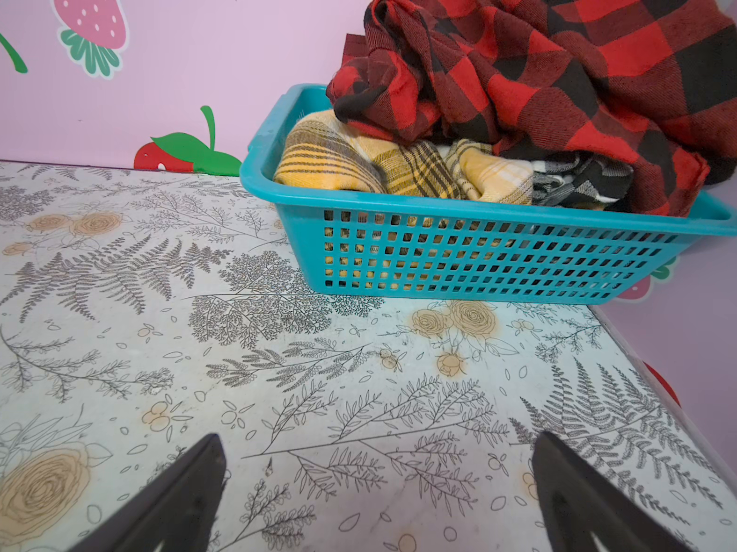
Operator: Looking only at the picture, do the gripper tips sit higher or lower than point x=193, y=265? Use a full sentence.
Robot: The gripper tips are lower in the picture.
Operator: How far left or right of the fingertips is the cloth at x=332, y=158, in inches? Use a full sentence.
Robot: The arm's lateral step to align the jaws with the cloth at x=332, y=158 is 1.1 in left.
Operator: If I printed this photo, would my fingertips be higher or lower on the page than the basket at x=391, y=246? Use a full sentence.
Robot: The fingertips are lower in the photo.
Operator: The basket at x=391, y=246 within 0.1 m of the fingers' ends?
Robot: no
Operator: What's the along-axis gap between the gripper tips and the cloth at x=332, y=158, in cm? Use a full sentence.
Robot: In the pointing direction, the distance still to close between the jaws and the cloth at x=332, y=158 is 16.0 cm.
